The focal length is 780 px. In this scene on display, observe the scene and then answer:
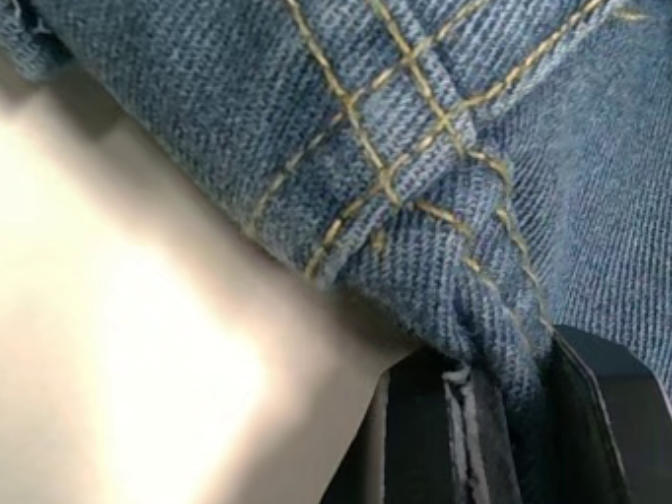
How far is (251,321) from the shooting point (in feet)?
0.31

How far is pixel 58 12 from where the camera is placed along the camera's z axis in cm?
8.1

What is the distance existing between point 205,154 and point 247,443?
3.4 cm

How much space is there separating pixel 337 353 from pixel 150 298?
0.02 m

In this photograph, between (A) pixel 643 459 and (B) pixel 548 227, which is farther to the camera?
(B) pixel 548 227

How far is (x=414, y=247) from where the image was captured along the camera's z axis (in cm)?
7.4

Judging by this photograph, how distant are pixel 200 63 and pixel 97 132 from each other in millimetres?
24

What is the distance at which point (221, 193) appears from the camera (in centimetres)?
8.2

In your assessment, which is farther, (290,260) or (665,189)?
(665,189)

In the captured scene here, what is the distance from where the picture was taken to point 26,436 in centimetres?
8.5

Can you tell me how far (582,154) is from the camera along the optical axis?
0.328ft

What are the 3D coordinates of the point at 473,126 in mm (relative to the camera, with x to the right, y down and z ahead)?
(13, -12, 74)

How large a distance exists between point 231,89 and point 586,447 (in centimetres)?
4.8

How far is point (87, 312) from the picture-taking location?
90 millimetres

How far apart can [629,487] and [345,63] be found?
4.6 cm

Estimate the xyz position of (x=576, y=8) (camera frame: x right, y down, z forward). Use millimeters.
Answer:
(24, -25, 78)

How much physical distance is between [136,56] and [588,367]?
0.174 feet

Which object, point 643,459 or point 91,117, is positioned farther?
point 91,117

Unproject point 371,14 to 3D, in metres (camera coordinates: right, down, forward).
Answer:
(0.004, -0.022, 0.074)

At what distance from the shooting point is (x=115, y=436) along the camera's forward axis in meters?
0.09

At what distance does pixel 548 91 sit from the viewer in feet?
0.30
